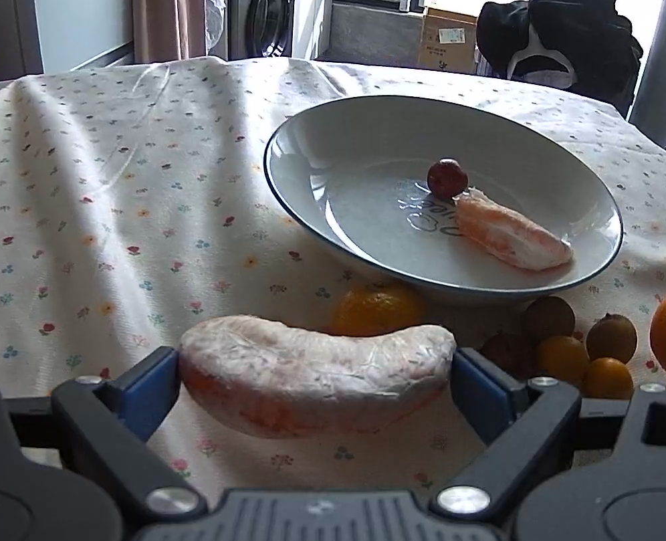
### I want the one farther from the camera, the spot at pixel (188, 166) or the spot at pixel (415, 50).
The spot at pixel (415, 50)

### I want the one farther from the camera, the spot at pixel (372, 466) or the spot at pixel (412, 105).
The spot at pixel (412, 105)

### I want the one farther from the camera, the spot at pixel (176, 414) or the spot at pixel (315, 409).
The spot at pixel (176, 414)

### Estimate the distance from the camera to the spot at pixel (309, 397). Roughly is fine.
0.12 m

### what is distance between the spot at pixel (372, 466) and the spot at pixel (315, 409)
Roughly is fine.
0.06 m

